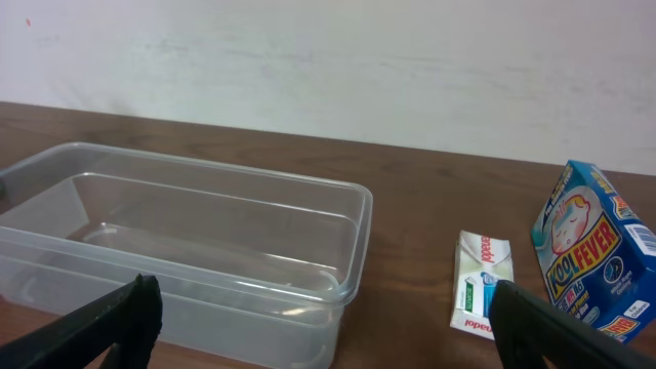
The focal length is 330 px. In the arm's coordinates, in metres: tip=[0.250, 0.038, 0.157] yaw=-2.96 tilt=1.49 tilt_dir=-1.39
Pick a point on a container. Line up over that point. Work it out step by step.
Container: pixel (247, 236)
Where the gripper would land: below the picture
Gap right in the picture: about -0.082 m
Gap up in the picture: about 0.210 m
Picture right, in the arm's axes = (cos(yaw), sin(yaw)) = (cos(-2.96), sin(-2.96)) = (-0.984, -0.181)
Picture up, in the arm's axes = (-sin(yaw), cos(yaw)) = (0.181, -0.984)
Move = gap right * picture right + gap up * picture up = -0.082 * (-0.984, -0.181) + 0.210 * (0.181, -0.984) = (0.119, -0.192) m
Target = tip + move = (0.250, 0.038) + (0.119, -0.192) = (0.369, -0.154) m
Distance to move = sqrt(0.119^2 + (-0.192)^2) = 0.226 m
Already lined up (within 0.02 m)? 0.226 >= 0.02, so no
